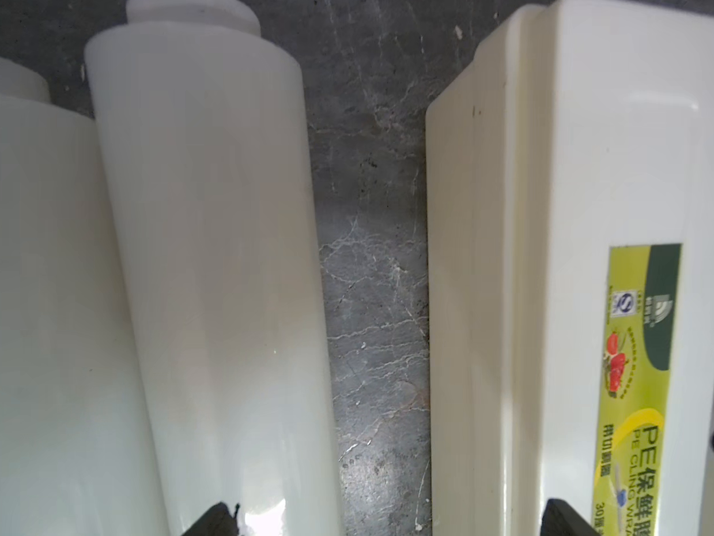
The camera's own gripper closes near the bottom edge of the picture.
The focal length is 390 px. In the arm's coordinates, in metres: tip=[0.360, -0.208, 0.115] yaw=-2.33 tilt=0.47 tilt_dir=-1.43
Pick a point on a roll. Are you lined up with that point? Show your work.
Roll: pixel (199, 93)
Where the gripper would land: (327, 399)
Offset right in the picture ≈ -0.042 m
Offset up in the picture ≈ 0.106 m
Picture right, in the arm's axes = (cos(yaw), sin(yaw)) = (cos(-2.33), sin(-2.33)) = (-0.688, -0.725)
Picture up, in the arm's axes = (-sin(yaw), cos(yaw)) = (0.725, -0.688)
Move = offset right · picture right + offset up · picture up = -0.042 · (-0.688, -0.725) + 0.106 · (0.725, -0.688) = (0.106, -0.042) m
New position = tip + move = (0.360, -0.208) + (0.106, -0.042) = (0.466, -0.250) m
Length of the move = √(0.106² + (-0.042)²) = 0.114 m
Lined up (within 0.02 m)? 0.114 ≥ 0.02, so no
